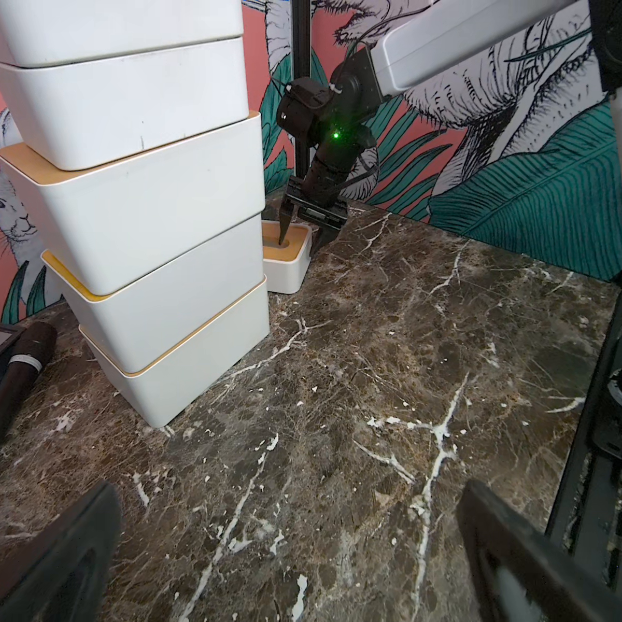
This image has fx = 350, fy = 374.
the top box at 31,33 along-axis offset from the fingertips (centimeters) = 18.6
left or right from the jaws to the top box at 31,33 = left
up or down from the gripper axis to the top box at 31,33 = up
